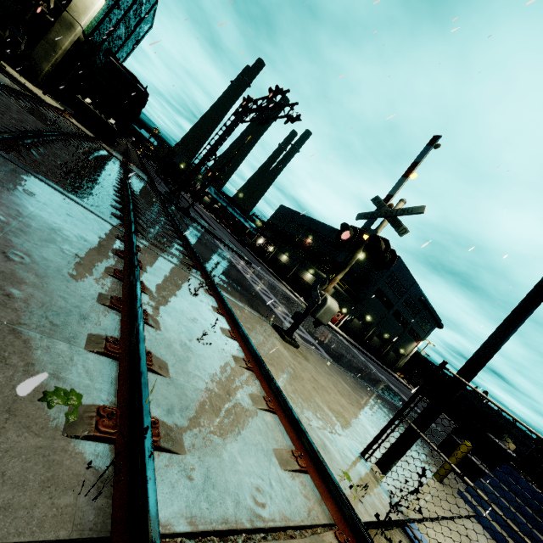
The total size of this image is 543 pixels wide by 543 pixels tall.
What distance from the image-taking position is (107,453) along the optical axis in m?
1.59

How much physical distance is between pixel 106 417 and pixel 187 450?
0.67 m

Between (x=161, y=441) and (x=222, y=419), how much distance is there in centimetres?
86

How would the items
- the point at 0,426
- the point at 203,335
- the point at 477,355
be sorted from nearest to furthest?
the point at 0,426
the point at 203,335
the point at 477,355

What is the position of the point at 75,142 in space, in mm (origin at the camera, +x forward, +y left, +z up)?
(11258, 8144, 5330)

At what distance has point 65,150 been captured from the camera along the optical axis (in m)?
8.76

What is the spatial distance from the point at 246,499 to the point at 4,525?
1.47 metres

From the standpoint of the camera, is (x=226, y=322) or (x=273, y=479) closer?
(x=273, y=479)

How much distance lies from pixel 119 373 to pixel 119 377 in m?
0.05

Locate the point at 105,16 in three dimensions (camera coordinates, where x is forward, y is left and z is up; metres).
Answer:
(17.38, 10.62, 16.32)

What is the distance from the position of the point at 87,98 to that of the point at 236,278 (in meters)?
17.2

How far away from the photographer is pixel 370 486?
3732mm

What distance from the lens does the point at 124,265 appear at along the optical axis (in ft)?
12.9

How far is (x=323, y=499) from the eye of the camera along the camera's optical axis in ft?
8.62

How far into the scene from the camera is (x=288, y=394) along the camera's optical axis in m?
4.41

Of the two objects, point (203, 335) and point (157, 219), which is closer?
point (203, 335)

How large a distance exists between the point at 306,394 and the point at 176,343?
297 cm

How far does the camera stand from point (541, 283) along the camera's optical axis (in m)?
4.41

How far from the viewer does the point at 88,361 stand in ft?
6.75

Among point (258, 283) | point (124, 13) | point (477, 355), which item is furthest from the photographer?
point (124, 13)

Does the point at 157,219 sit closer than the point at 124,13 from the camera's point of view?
Yes

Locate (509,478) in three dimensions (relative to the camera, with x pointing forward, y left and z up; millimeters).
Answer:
(8203, -7191, -6242)

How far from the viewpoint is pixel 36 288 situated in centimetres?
232
